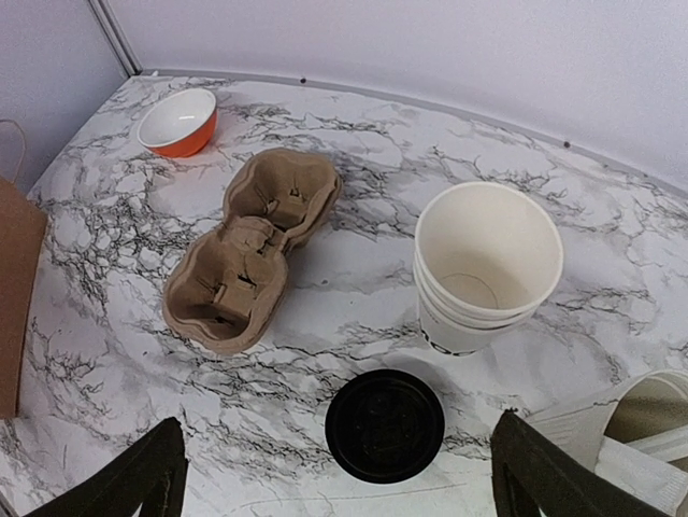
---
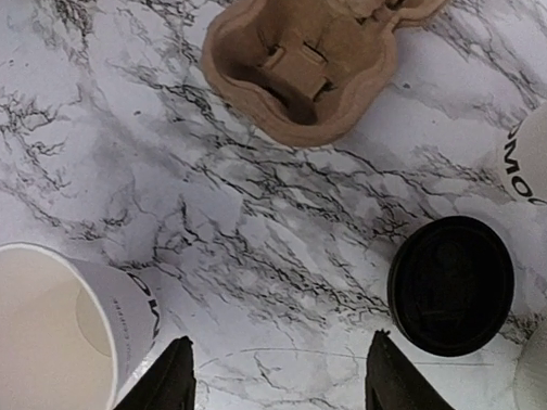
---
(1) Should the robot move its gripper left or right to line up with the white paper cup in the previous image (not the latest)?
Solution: right
